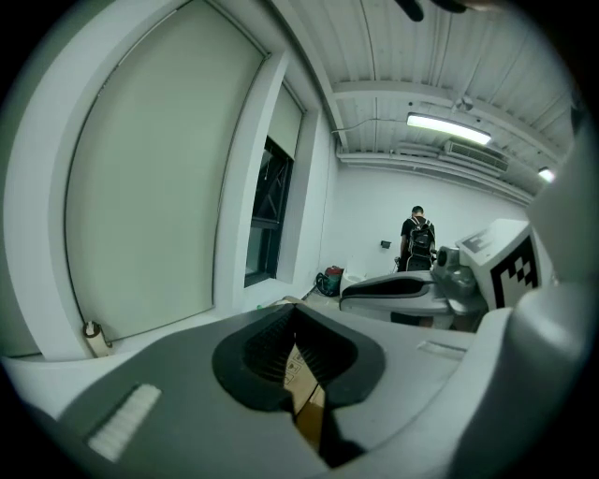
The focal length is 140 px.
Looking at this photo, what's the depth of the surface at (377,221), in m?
about 2.421 m
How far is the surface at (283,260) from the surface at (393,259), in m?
about 2.094 m
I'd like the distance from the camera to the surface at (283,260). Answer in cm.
about 157.9 cm
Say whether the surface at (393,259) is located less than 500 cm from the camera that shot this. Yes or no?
yes
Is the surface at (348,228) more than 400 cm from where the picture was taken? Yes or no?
no
